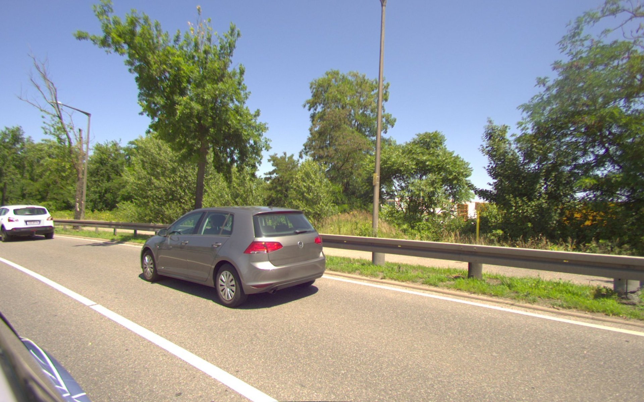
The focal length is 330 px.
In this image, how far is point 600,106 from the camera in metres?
8.26

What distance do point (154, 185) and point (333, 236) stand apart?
23395mm

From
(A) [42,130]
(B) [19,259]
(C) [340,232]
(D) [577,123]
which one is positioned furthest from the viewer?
(A) [42,130]

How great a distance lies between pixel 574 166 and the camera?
30.2ft

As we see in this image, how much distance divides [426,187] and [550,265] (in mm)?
10292

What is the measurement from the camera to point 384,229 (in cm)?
1208

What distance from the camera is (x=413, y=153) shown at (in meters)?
16.5

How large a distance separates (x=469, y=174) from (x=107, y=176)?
42.6 m

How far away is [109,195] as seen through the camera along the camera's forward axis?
40403 millimetres

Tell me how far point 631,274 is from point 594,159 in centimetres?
597

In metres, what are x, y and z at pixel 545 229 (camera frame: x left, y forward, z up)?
(-5.90, 8.63, -0.75)

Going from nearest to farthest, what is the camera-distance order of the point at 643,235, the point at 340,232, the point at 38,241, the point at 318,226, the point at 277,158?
the point at 340,232, the point at 318,226, the point at 643,235, the point at 38,241, the point at 277,158

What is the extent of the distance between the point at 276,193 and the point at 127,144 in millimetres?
22703

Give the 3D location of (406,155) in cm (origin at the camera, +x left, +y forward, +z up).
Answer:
(-435, 1627, 210)

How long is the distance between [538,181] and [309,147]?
58.4 ft

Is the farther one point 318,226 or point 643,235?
point 643,235

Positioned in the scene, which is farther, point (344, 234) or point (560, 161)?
point (560, 161)

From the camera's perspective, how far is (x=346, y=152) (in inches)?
936

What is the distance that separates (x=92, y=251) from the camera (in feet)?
37.7

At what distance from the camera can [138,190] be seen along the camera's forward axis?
22.9 meters

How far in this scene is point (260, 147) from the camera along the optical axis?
13049 mm

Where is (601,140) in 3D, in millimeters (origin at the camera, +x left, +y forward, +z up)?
(-7481, 8808, 1509)

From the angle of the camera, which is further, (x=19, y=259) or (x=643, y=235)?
(x=19, y=259)
